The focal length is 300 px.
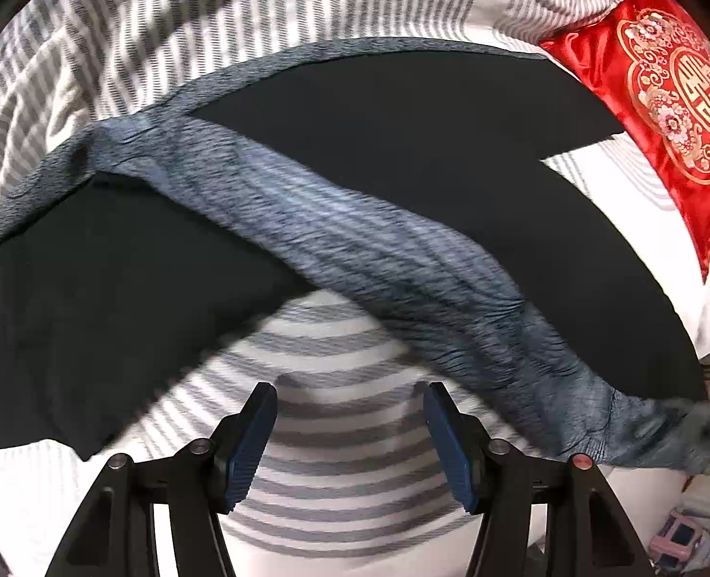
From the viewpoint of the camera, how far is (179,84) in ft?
0.514

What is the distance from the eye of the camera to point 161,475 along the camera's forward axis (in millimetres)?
62

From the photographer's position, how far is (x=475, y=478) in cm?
6.6

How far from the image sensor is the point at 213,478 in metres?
0.066

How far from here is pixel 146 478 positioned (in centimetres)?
5.9

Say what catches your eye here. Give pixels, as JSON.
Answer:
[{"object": "pink toy", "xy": [675, 547]}, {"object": "blue-grey elastic waistband", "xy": [347, 241]}, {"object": "black pants", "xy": [419, 139]}, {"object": "red embroidered pillow", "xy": [661, 101]}]

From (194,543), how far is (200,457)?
0.033m

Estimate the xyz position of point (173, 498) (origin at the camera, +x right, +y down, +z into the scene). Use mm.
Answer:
(-47, 53, 52)

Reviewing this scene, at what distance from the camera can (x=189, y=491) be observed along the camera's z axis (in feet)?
0.184

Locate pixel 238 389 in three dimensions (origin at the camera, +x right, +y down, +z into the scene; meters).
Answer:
(-0.066, 0.057, 0.153)

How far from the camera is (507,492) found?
54 mm

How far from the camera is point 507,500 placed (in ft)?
0.169

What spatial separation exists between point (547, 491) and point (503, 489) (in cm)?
1.9
